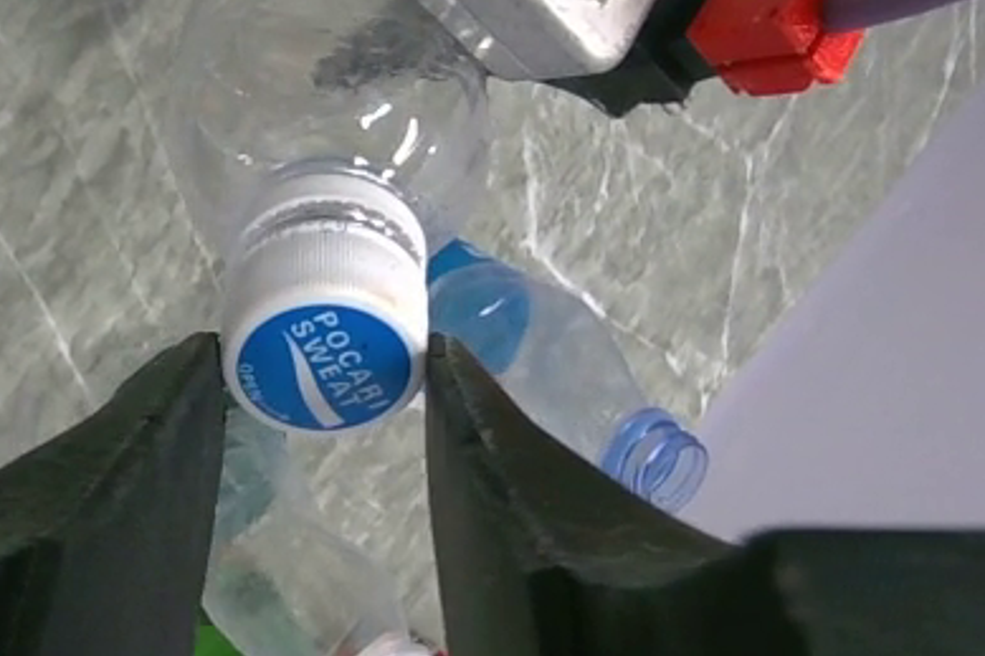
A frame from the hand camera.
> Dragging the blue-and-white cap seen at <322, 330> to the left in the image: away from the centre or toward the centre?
away from the centre
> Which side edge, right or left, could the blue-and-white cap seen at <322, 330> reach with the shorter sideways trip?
left
